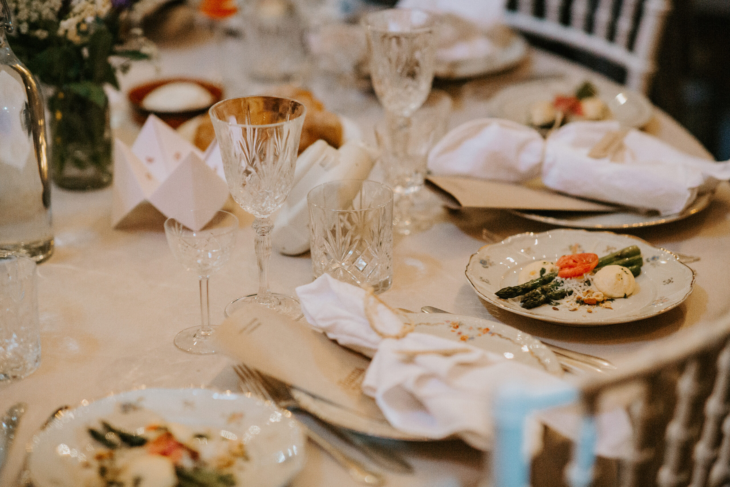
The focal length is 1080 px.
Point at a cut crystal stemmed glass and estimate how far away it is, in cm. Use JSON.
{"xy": [260, 173], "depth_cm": 97.8}
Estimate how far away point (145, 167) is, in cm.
119.4
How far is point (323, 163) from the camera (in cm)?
111.1
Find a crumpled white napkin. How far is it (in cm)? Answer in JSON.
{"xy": [437, 373], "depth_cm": 82.1}
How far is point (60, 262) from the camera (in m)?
1.110
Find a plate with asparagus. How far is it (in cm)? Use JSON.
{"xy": [579, 277], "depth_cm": 102.0}
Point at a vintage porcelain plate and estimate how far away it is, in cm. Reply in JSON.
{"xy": [456, 333], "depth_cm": 91.4}
